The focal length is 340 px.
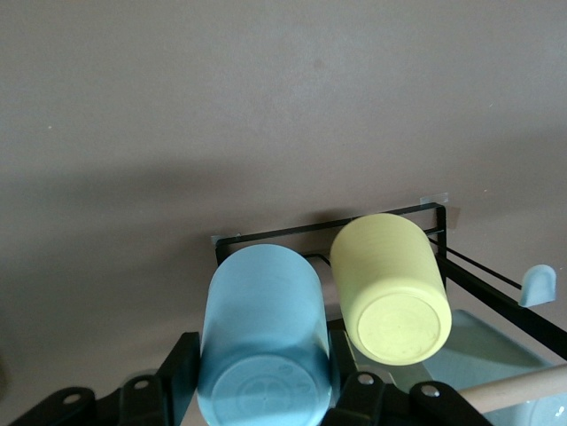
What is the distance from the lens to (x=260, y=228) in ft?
1.080

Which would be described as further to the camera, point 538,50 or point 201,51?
point 538,50

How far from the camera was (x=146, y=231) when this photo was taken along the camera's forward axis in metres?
0.311

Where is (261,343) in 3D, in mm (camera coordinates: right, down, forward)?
(-10, 50, 134)

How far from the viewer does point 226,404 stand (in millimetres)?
133

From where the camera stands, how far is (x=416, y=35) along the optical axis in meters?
0.309

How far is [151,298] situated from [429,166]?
30.3 cm

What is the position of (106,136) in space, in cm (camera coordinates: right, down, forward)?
(-15.0, -6.7, 28.5)

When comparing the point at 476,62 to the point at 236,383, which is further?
the point at 476,62

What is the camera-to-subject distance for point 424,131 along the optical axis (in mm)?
335

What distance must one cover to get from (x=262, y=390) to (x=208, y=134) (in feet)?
0.737

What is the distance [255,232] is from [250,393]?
20.4cm

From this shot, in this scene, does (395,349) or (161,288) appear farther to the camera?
(161,288)

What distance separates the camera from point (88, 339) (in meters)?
0.326

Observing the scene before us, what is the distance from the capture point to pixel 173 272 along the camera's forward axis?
0.325 m

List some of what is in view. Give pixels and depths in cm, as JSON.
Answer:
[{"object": "yellow cup", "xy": [392, 285], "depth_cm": 18.5}, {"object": "light blue cup", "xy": [264, 341], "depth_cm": 13.5}]

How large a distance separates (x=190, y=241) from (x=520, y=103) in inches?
14.00

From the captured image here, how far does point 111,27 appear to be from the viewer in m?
0.266
